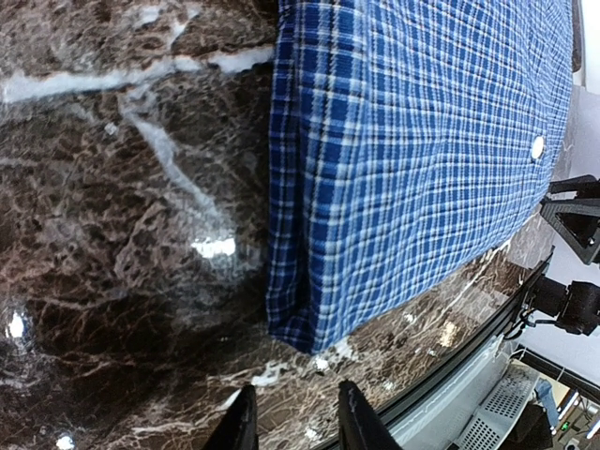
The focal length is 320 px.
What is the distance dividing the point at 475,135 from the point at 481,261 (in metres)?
0.153

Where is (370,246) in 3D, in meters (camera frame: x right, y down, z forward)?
(0.022, 0.006, 0.089)

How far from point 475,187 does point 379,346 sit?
0.322 ft

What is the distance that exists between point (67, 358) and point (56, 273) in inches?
1.06

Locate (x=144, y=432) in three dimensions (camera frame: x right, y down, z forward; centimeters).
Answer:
(-5.3, 7.5, 9.2)

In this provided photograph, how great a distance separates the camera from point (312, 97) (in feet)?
0.207

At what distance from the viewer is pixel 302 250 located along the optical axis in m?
0.094

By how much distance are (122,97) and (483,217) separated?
141 mm

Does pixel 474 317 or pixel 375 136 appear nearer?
pixel 375 136

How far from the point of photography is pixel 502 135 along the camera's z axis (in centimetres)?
11.7

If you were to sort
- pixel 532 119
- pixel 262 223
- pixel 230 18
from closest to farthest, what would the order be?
pixel 230 18 < pixel 262 223 < pixel 532 119

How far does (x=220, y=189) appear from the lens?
84 millimetres

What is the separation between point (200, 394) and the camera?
0.102 metres

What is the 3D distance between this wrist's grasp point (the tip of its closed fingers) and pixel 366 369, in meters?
0.086

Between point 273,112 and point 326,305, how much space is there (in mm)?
52

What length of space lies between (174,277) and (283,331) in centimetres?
3.9

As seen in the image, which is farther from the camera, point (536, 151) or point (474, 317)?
point (474, 317)

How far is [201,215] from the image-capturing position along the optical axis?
0.083m

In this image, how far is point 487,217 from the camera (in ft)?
0.418

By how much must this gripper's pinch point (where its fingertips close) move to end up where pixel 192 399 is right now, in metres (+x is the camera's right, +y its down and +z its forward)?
(-0.038, 0.008, 0.008)

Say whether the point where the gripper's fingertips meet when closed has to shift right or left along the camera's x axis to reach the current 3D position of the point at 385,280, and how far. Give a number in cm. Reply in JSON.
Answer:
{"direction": "right", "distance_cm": 2.8}

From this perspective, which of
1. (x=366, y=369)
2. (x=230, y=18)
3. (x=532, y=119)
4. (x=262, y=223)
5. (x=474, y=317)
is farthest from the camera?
(x=474, y=317)

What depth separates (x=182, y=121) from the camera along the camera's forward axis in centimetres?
7.2

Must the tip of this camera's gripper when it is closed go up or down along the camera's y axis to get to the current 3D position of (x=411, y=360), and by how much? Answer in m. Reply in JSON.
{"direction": "down", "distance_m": 0.040}

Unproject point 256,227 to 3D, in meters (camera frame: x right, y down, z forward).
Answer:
(-0.010, 0.000, 0.094)

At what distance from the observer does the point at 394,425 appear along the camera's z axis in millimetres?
234

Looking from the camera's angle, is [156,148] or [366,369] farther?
[366,369]
